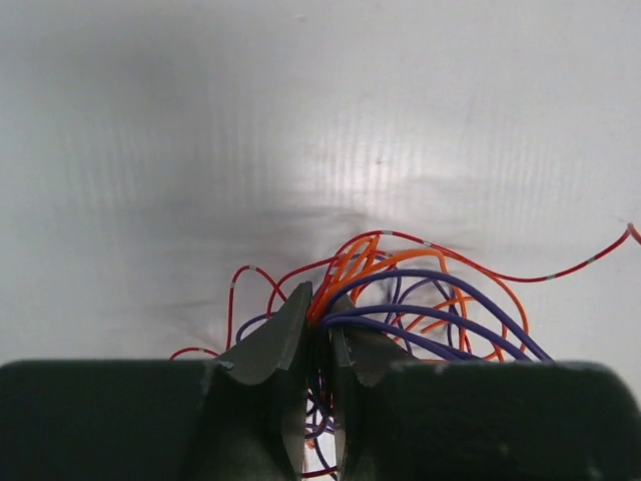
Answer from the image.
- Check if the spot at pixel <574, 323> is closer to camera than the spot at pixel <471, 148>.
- No.
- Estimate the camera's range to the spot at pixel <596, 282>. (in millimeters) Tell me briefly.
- About 190 millimetres.
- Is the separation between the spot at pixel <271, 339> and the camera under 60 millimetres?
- No.
